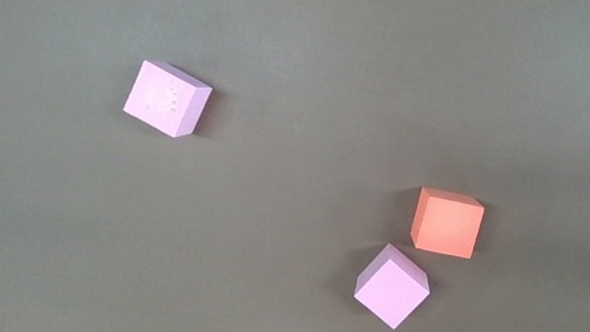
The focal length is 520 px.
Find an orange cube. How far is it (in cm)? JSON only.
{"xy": [447, 218], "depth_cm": 55.7}
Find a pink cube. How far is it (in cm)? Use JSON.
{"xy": [166, 98], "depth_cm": 54.7}
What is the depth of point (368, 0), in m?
0.574
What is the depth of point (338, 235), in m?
0.630
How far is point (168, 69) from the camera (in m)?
0.557
